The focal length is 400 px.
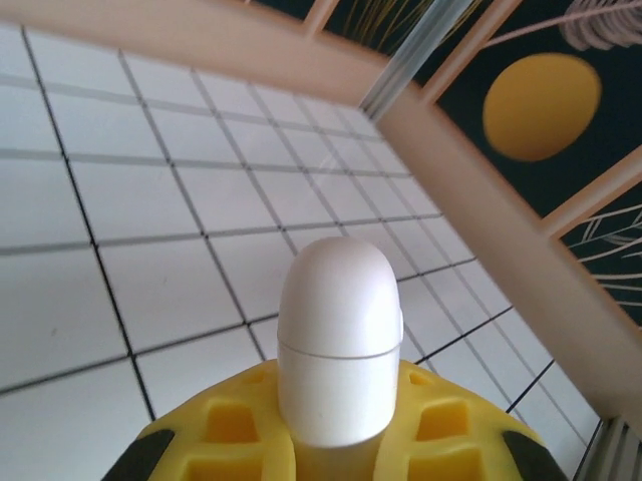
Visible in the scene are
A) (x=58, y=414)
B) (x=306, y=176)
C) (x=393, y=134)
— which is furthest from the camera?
(x=393, y=134)

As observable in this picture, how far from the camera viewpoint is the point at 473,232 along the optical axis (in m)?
0.76

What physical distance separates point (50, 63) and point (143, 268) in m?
0.27

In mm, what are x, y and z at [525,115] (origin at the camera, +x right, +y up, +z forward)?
(359, 222, 686)

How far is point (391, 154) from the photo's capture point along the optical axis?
0.79m

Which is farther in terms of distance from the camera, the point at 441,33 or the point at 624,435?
the point at 441,33

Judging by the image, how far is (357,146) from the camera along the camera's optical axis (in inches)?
28.57

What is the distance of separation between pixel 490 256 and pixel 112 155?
64.5 cm

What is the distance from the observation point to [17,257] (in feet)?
0.92

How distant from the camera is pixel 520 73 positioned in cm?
68.5

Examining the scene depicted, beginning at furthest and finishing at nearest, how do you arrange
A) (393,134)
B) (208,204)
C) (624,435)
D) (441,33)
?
(393,134)
(441,33)
(624,435)
(208,204)

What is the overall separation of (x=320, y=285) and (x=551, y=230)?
0.73 metres

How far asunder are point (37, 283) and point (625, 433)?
0.79m

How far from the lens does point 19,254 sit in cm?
28.3

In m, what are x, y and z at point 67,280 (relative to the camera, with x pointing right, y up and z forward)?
(-0.185, -0.028, 0.290)

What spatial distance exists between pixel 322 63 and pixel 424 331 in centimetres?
50.6

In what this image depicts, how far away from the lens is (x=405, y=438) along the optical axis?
60 millimetres

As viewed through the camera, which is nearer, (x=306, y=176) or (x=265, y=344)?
(x=265, y=344)

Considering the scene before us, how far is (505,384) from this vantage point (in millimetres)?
512

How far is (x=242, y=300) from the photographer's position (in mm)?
367

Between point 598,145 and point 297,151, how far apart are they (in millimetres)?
474

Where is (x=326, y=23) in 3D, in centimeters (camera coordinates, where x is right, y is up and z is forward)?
(1.2, 36.3, 65.1)

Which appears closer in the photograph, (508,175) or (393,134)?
(508,175)
